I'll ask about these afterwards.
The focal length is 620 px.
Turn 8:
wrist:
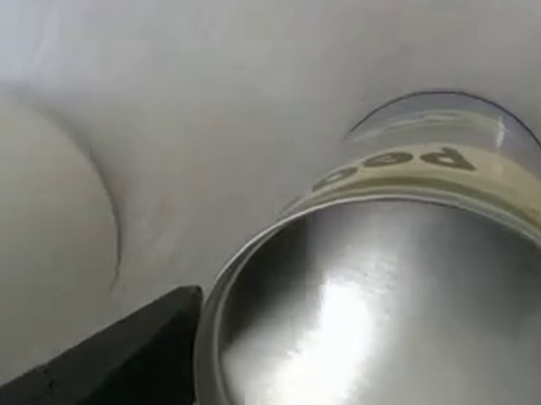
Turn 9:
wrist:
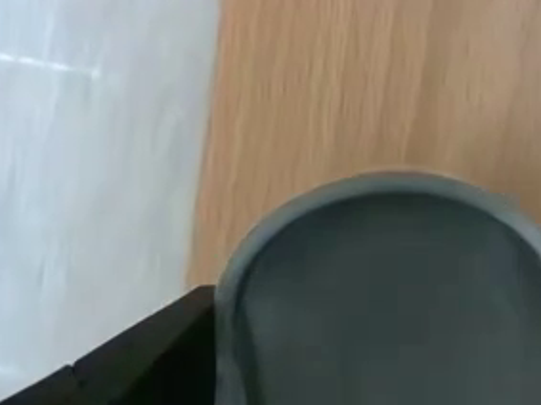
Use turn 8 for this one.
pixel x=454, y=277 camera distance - 9.1 centimetres
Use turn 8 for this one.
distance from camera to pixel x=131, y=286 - 23.8 centimetres
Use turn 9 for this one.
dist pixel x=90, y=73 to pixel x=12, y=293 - 9.8 centimetres
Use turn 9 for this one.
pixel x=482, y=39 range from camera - 16.5 centimetres
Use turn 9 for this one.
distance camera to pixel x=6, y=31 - 24.3 centimetres
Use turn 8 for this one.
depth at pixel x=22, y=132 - 20.2 centimetres
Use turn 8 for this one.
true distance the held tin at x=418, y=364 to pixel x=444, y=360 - 0.4 centimetres
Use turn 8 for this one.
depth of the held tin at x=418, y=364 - 9.5 centimetres
